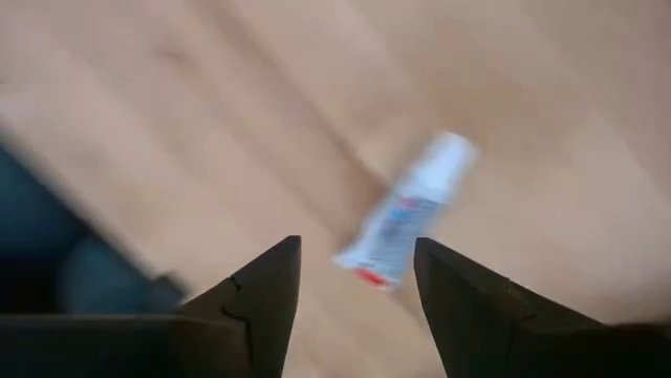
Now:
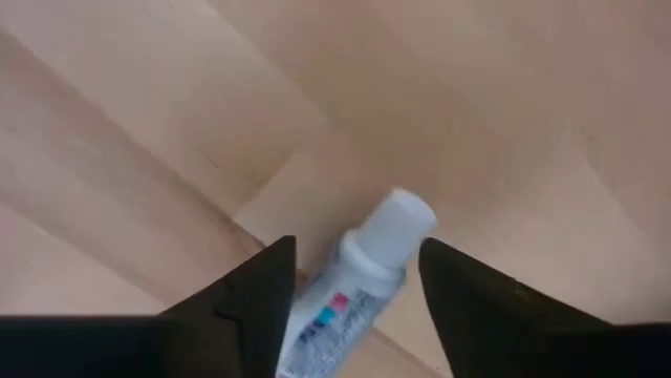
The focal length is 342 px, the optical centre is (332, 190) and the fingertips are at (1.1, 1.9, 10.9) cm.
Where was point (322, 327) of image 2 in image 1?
[395, 222]
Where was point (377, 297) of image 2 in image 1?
[437, 203]
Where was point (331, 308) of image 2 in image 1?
[401, 208]
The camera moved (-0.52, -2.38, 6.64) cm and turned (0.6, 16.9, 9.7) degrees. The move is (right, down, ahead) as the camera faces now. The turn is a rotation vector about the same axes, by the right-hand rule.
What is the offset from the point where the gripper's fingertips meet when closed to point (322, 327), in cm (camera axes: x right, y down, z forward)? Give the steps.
Same point in image 1: (395, 222)
Lens distortion: small
Corrected for the turn = (395, 222) rotated by (-0.6, -16.9, -9.7) degrees = (299, 223)
Shift in y = 223 − 327 = -104 px
Pixels from centre = 223 − 190 = 33 px
Depth = (focal length × move down − pixels from centre × move ahead) / shift = (342 × (-2.38) − 33 × 6.64) / (-104) = (-813.96 − 219.12) / (-104) = -1033.08 / (-104) = 9.9 cm
Right of the camera = (x − centre x) × depth / focal length = (322 − 332) × 9.9 / 342 = -0.3 cm
Down from the camera = (y − centre y) × depth / focal length = (327 − 190) × 9.9 / 342 = 4.0 cm
Offset = (right, down, depth) − fingertips = (-0.3, 4.0, 9.9) − (1.1, 1.9, 10.9) = (-1.4, 2.1, -1.0) cm
Is that point where the fingertips would close? maybe
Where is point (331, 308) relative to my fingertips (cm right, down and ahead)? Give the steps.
Same point in image 1: (401, 208)
Lens distortion: small
Corrected for the turn = (401, 208) rotated by (-0.6, -16.9, -9.7) degrees = (302, 208)
Shift in y = 208 − 308 = -100 px
Pixels from centre = 208 − 190 = 18 px
Depth = (focal length × move down − pixels from centre × move ahead) / shift = (342 × (-2.38) − 18 × 6.64) / (-100) = (-813.96 − 119.52) / (-100) = -933.48 / (-100) = 9.3 cm
Right of the camera = (x − centre x) × depth / focal length = (331 − 332) × 9.3 / 342 = 0.0 cm
Down from the camera = (y − centre y) × depth / focal length = (308 − 190) × 9.3 / 342 = 3.2 cm
Offset = (right, down, depth) − fingertips = (0.0, 3.2, 9.3) − (1.1, 1.9, 10.9) = (-1.1, 1.3, -1.6) cm
Is that point where the fingertips would close? yes
